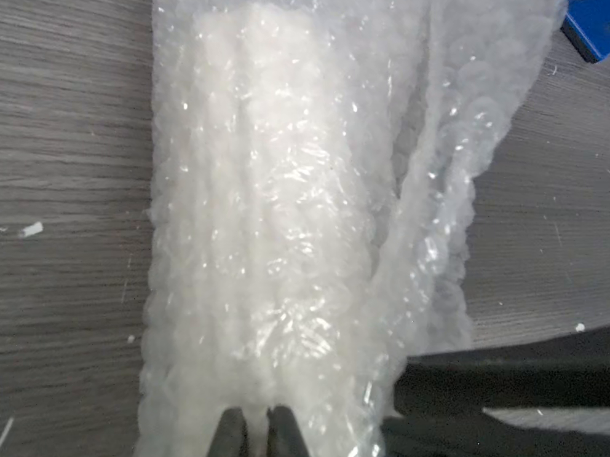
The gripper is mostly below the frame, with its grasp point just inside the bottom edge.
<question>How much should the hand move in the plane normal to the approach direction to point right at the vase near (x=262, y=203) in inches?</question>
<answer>0.2 right, 1.5 up</answer>
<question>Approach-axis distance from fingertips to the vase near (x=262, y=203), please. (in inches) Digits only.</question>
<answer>1.4</answer>
